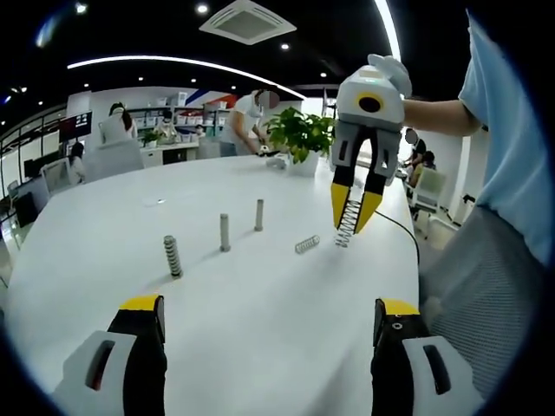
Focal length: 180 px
1. So how far away from us is the bare pins seen at (224, 233) in this picture? Roughly is fine. Use a full sentence.
The distance between the lens and the bare pins seen at (224, 233) is 10 inches.
2. How far would I have to move to get from the bare pins seen at (224, 233) to the potted plant seen at (298, 133) in a straight line? Roughly is fine. Use a full sentence.
From the bare pins seen at (224, 233) to the potted plant seen at (298, 133) it is 26 inches.
3. distance from camera to the loose spring seen at (305, 244)? Roughly is fine. Use a full sentence.
In camera coordinates, the loose spring seen at (305, 244) has a depth of 12 inches.
4. How far is the potted plant seen at (298, 133) from where the picture was taken? Roughly is fine. Use a full sentence.
The estimated depth of the potted plant seen at (298, 133) from the camera is 29 inches.
5. Say whether the spot at (408, 321) is located less than 6 inches from the camera that shot this.
Yep.
